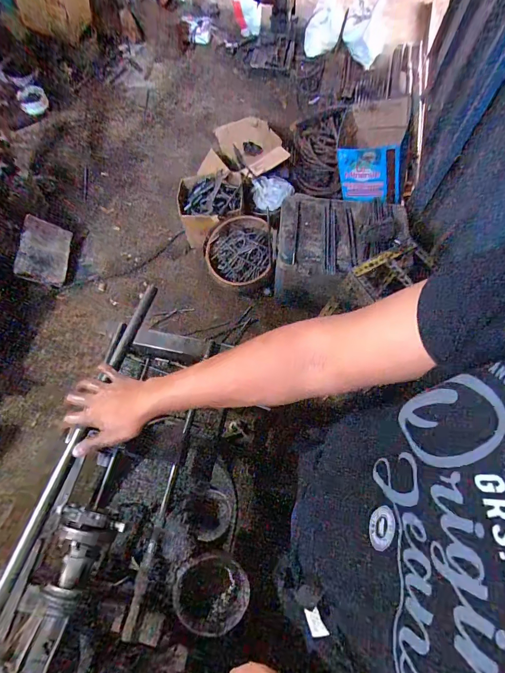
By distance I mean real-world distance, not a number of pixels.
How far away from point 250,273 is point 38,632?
1.225 metres

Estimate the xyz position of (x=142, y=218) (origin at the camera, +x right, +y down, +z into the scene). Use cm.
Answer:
(-56.3, -60.5, 181.0)

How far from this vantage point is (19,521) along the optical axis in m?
1.312

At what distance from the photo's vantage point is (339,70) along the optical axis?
214.7 centimetres

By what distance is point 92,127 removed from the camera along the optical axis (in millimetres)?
2064

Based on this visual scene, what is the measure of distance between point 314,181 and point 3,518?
6.230ft

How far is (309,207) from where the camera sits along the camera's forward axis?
132.0 centimetres

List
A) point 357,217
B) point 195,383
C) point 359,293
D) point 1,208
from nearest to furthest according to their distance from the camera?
point 195,383 < point 359,293 < point 357,217 < point 1,208

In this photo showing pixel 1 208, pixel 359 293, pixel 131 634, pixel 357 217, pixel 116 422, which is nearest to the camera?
pixel 116 422

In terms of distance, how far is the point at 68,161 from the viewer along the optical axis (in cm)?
205.8

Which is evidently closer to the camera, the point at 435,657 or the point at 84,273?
the point at 435,657

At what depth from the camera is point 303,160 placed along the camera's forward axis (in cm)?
173.2

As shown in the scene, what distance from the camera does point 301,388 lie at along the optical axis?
36.5cm

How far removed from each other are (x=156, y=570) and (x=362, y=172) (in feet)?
5.406

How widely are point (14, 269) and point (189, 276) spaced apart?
0.744 metres

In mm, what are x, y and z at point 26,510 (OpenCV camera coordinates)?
(-854, 656, 1339)

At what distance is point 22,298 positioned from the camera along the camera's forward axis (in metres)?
1.509

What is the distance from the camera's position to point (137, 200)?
1.848 metres

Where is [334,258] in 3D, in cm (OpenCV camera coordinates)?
(29.4, -28.0, 126.3)

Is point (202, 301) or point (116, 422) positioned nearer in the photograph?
point (116, 422)

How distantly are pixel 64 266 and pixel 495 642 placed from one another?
184.4 centimetres

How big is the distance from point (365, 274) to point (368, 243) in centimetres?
27.2

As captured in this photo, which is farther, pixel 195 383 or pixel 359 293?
pixel 359 293
